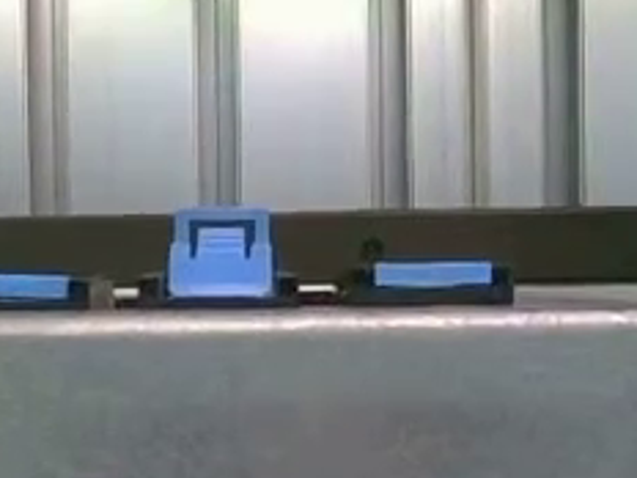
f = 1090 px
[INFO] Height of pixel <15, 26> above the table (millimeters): 0
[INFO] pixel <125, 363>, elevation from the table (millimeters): 167
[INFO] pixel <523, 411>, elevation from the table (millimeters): 168
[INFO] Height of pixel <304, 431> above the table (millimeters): 168
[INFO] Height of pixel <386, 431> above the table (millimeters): 168
